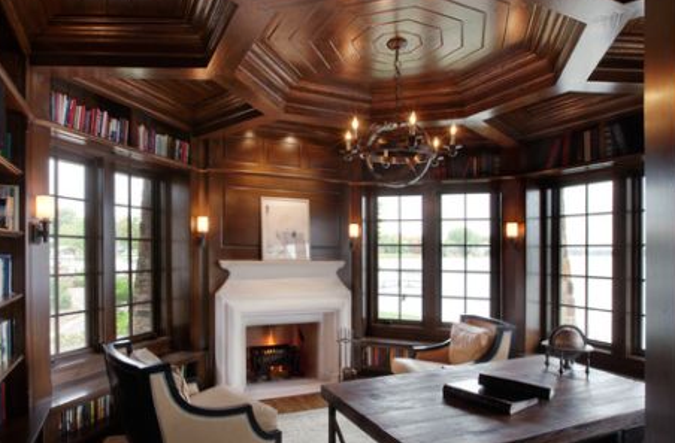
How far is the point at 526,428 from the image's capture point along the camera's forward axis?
2.05m

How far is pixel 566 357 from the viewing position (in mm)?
2985

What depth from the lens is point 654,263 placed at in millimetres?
642

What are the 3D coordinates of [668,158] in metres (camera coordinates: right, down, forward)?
(0.43, -0.08, 0.61)

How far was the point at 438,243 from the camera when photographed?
5.68 m

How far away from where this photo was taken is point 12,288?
106 inches

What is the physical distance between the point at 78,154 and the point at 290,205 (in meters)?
2.22

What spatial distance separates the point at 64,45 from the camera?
9.27ft

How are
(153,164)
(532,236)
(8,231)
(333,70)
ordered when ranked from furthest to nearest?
(532,236) > (153,164) > (333,70) > (8,231)

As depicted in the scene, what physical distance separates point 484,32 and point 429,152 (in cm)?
93

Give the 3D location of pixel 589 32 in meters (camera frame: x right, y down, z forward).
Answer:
(1.40, -1.06, 2.60)

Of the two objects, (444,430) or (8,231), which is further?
(8,231)

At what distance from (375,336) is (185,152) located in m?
3.18

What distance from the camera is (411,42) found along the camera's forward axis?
10.4ft

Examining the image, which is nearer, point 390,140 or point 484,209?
point 390,140

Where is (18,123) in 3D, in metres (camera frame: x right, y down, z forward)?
(-2.05, -0.63, 2.83)

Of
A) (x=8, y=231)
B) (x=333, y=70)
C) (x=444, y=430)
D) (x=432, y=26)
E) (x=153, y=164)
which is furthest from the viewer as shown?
(x=153, y=164)

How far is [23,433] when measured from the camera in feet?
8.00

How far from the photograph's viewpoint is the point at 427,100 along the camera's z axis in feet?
13.6

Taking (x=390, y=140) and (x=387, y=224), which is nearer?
(x=390, y=140)

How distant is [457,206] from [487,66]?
7.74ft

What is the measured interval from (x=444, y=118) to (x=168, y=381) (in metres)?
3.11

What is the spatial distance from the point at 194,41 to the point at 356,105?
5.67 feet
